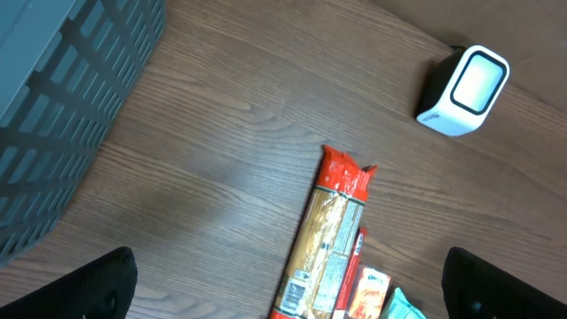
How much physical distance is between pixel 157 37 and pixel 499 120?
61.0cm

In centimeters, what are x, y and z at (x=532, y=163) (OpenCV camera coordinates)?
(49.5, 0.7, 57.0)

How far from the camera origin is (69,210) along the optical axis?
14.34 inches

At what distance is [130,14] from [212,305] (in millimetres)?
361

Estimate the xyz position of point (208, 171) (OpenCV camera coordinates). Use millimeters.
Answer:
(-106, 16, 410)

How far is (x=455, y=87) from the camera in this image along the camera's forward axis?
1.451ft

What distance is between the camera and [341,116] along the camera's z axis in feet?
1.535

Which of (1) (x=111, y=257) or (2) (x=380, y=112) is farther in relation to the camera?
(2) (x=380, y=112)

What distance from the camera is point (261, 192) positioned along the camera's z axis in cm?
42.8

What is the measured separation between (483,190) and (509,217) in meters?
0.080

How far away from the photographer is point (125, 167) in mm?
383

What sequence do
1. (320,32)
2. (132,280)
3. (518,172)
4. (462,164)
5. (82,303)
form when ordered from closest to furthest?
1. (82,303)
2. (132,280)
3. (320,32)
4. (462,164)
5. (518,172)

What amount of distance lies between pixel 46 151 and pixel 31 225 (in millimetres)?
91

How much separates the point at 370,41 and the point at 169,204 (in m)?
0.410

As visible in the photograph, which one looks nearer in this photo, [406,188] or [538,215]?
[406,188]

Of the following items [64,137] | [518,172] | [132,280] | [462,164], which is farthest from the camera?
[518,172]

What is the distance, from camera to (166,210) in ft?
1.290

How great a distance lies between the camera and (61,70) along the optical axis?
0.615 ft

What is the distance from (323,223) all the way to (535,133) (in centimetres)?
50.0

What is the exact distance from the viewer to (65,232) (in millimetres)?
362

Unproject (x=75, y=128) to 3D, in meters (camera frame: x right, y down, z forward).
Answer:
(-0.182, -0.027, 0.255)

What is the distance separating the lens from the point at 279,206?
43.4 cm

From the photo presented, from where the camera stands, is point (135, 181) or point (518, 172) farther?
point (518, 172)
